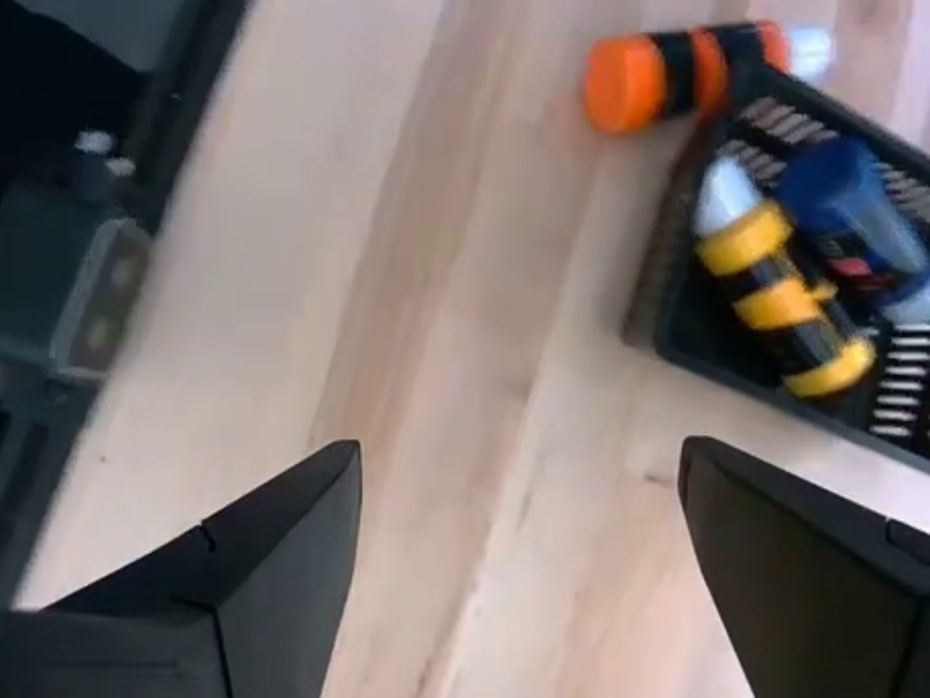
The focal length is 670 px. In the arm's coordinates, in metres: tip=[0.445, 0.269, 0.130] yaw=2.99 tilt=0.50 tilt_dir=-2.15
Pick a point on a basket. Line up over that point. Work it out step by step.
Basket: pixel (922, 410)
Where the gripper would land: (421, 451)
Error right in the picture ≈ 0.210 m
Error up in the picture ≈ 0.017 m
Picture right, in the arm's axes = (cos(yaw), sin(yaw)) = (cos(2.99), sin(2.99)) = (-0.989, 0.151)
Picture up, in the arm's axes = (-sin(yaw), cos(yaw)) = (-0.151, -0.989)
Move = error right × picture right + error up × picture up = 0.210 × (-0.989, 0.151) + 0.017 × (-0.151, -0.989) = (-0.210, 0.015) m
New position = tip + move = (0.445, 0.269) + (-0.210, 0.015) = (0.235, 0.284) m
Length of the move = √((-0.210)² + 0.015²) = 0.211 m
Already lined up (within 0.02 m)? 0.211 ≥ 0.02, so no
